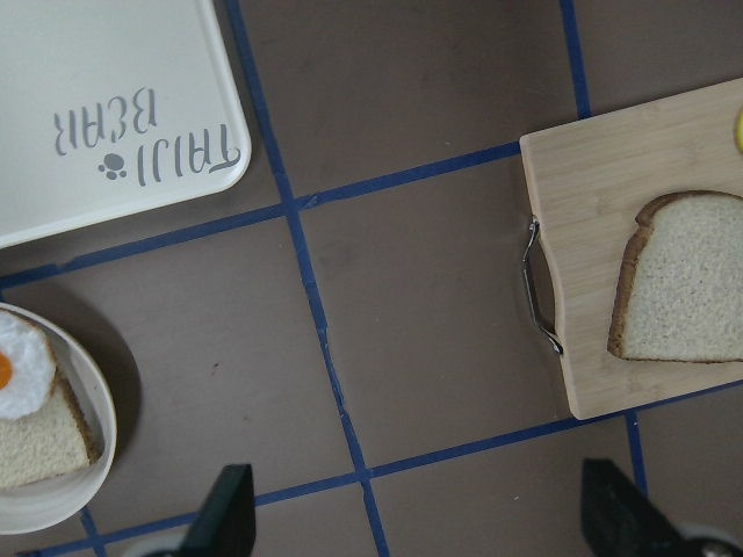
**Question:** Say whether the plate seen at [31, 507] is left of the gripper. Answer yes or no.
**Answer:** Yes

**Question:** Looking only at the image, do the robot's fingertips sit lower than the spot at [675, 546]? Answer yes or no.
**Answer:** No

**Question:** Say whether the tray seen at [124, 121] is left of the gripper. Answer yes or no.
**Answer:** Yes

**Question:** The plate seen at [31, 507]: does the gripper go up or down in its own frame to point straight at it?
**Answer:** Down

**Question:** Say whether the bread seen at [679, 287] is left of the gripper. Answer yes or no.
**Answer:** No

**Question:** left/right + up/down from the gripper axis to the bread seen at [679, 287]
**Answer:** 22.8 cm to the right / 2.7 cm up

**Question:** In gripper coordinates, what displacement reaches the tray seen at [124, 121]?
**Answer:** 19.7 cm to the left / 15.2 cm up / 25.2 cm forward

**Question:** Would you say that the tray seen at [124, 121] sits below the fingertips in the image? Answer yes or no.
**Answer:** No

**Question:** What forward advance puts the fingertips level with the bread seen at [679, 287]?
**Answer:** 26.5 cm

